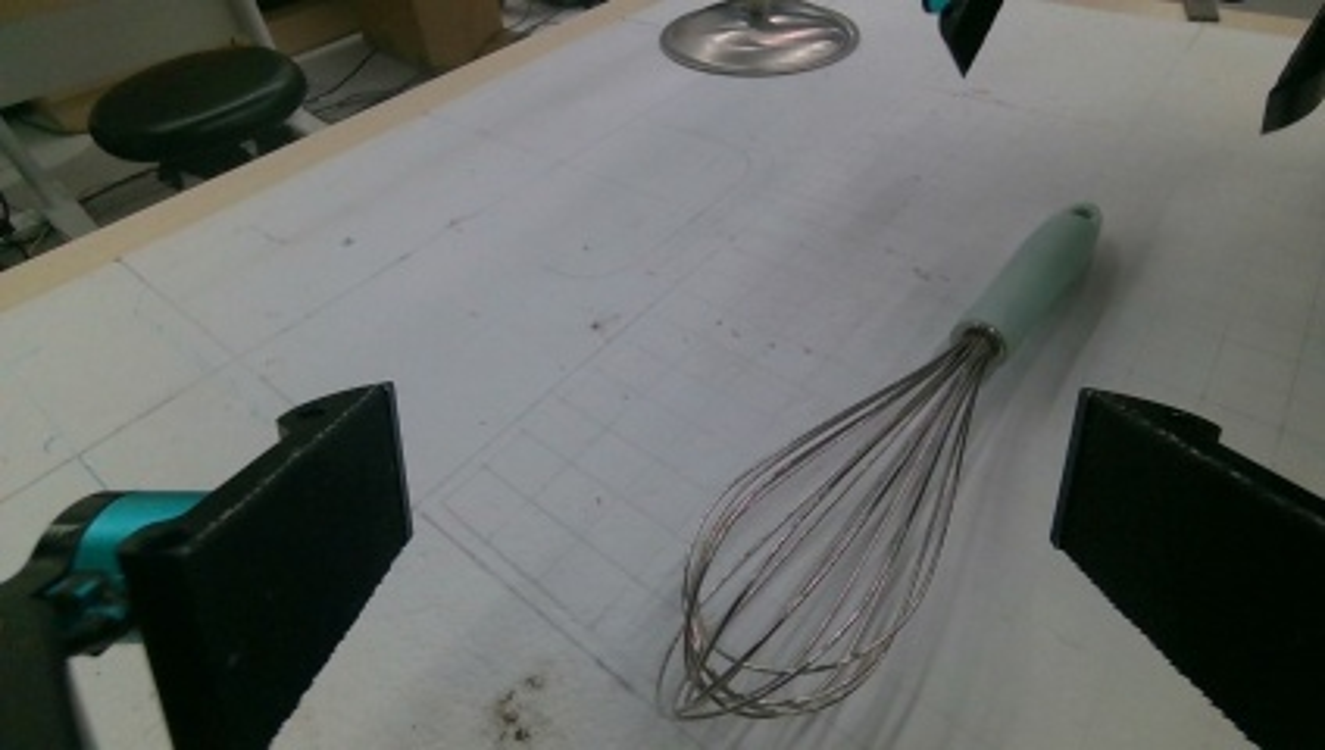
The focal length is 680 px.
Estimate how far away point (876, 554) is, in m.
0.21
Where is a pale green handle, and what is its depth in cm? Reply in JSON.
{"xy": [1045, 267], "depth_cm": 27.1}
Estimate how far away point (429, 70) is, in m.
2.08
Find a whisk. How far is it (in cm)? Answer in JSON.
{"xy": [810, 560], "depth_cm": 21.0}
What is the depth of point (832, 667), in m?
0.19
